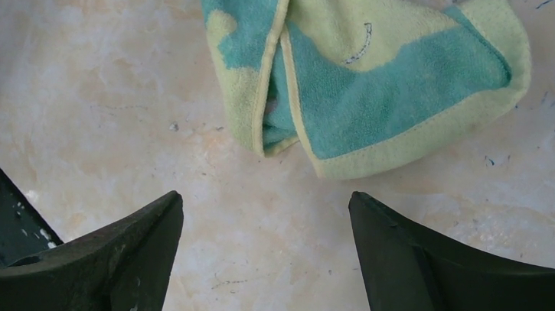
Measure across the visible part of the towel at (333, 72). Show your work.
True span ~ 17.1 cm
Endpoints: (217, 72), (530, 72)
Span in the image = 530 - 217 = 313 px
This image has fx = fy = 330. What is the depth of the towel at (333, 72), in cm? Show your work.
Depth = focal length * true span / span in the image = 330 * 17.1 / 313 = 18.0 cm
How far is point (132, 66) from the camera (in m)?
0.287
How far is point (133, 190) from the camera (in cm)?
28.6
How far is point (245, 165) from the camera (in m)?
0.246
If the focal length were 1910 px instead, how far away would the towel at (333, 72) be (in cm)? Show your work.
Depth = focal length * true span / span in the image = 1910 * 17.1 / 313 = 104.3 cm
